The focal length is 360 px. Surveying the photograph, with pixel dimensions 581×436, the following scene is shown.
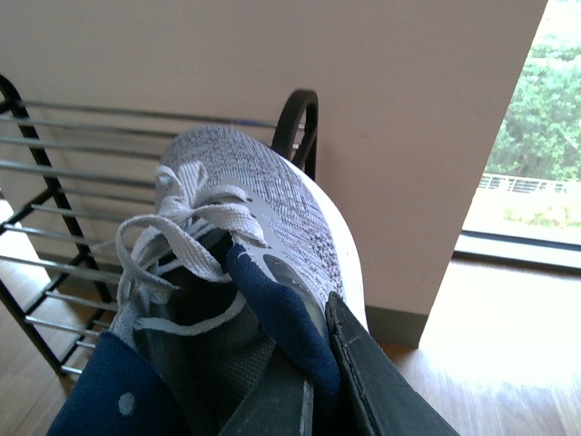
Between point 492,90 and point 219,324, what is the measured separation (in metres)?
0.44

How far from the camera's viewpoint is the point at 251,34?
0.42m

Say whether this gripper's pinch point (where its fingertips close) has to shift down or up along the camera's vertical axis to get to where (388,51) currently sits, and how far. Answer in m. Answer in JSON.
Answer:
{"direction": "up", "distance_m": 0.217}

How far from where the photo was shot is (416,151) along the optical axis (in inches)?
18.64

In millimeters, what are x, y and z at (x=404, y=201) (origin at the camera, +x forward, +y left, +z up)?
(518, -163, 30)

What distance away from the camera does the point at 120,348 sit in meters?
0.10

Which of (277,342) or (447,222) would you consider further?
(447,222)

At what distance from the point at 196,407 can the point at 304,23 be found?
1.357 ft

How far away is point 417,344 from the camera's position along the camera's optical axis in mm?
774

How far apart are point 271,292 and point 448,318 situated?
85.4 centimetres

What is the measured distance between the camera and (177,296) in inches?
4.53

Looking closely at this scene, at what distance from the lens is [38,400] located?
0.70 meters

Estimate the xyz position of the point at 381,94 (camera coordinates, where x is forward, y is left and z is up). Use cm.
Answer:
(43.7, -11.0, 15.5)

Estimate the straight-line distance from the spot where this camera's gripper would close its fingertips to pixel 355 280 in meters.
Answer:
0.05

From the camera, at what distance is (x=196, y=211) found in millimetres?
118

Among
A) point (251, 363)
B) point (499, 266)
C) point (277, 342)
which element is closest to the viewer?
point (277, 342)

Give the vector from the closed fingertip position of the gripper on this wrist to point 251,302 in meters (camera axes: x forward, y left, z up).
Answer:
(-0.017, 0.017, 0.004)

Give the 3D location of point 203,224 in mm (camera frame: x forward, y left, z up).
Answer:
(117, 28, -1)

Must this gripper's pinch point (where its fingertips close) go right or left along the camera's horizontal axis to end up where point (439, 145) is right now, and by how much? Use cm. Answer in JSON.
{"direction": "right", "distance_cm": 18.6}

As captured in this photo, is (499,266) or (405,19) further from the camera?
(499,266)

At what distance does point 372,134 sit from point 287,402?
1.448 feet

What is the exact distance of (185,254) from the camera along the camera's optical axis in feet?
0.35

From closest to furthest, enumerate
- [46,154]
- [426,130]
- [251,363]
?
[251,363] < [426,130] < [46,154]

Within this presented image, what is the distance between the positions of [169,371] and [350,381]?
2.37 inches

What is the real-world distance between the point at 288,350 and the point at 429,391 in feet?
2.48

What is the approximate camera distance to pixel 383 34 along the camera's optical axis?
399 mm

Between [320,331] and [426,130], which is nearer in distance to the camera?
[320,331]
